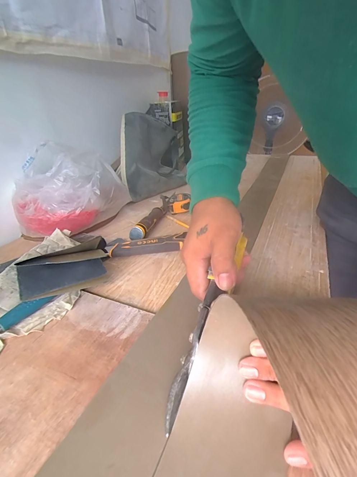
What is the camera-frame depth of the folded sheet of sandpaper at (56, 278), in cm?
35.3
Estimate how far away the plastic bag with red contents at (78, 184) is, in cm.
53.5
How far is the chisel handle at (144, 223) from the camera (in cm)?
54.1
